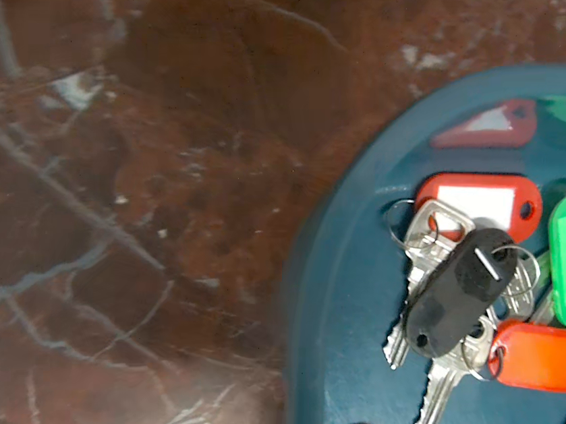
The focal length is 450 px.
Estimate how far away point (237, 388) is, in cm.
15.2
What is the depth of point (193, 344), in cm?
14.8
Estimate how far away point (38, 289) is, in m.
0.14
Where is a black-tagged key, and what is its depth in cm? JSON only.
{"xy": [468, 281], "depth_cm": 15.4}
